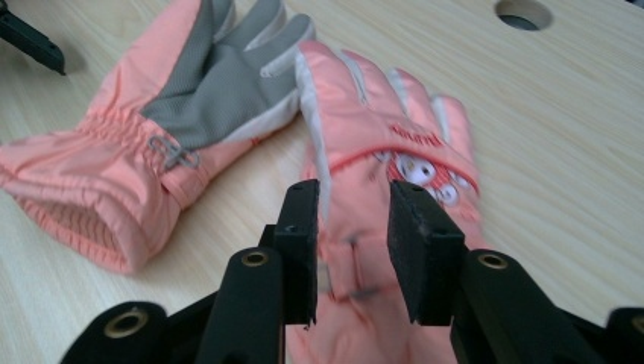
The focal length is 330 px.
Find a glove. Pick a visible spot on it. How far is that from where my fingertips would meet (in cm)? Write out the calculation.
Where the fingertips would meet: pixel (347, 201), depth: about 11.2 cm
Glove: pixel (104, 179), depth: about 14.4 cm
Forward = object depth - fingertip depth = 14.4 - 11.2 = 3.2 cm
Right of the fingertips: about -10.5 cm
Down from the fingertips: about -0.7 cm
Total distance = sqrt(forward^2 + right^2 + down^2) = sqrt(3.2^2 + (-10.5)^2 + (-0.7)^2) = 11.0 cm
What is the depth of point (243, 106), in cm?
19.5
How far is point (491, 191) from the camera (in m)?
0.20
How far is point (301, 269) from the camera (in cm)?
7.4
